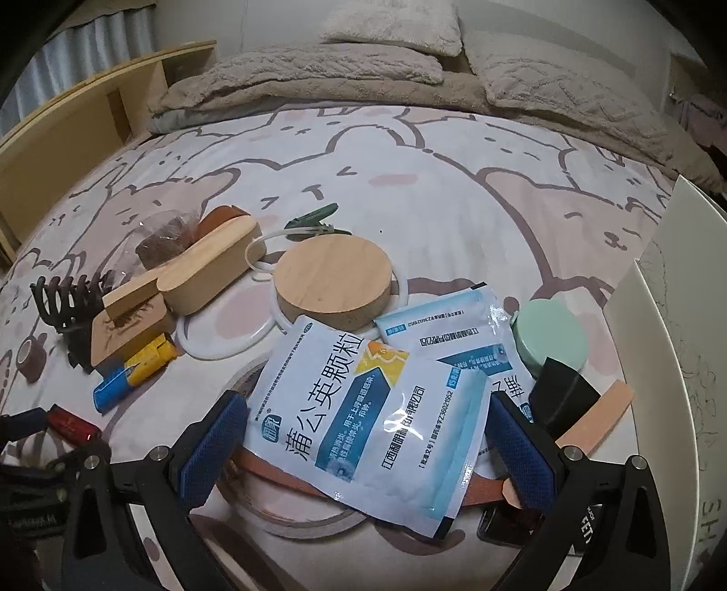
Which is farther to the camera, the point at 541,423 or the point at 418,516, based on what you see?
the point at 541,423

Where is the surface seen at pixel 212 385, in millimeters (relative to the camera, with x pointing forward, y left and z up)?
(129, 81, -38)

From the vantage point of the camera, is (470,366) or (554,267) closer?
(470,366)

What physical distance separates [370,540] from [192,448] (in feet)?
0.245

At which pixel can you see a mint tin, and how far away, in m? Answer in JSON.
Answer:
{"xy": [552, 346], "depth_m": 0.121}

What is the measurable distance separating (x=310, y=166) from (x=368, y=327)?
9.05 inches

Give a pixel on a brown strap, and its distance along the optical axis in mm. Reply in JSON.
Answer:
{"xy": [291, 478], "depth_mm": 89}

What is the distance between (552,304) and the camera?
0.452 feet

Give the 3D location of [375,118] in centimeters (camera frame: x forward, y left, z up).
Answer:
(38.8, -1.6, 32.6)

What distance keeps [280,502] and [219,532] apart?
3.5 cm

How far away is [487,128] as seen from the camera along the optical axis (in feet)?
1.208

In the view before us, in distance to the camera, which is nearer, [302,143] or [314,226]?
[314,226]

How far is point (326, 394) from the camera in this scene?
10.3cm

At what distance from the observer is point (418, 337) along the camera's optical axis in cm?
12.9

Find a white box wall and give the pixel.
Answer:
(659, 346)

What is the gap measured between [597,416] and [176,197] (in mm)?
444

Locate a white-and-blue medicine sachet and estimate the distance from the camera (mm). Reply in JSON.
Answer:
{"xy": [364, 409], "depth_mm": 98}

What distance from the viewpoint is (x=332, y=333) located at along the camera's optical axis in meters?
0.123

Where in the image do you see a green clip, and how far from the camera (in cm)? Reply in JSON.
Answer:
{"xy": [314, 218], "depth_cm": 18.0}

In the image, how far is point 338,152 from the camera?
299mm

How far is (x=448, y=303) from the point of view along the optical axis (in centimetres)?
14.1

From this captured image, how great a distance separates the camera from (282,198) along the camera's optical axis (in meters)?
0.242

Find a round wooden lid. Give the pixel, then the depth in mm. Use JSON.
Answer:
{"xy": [334, 277], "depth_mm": 148}
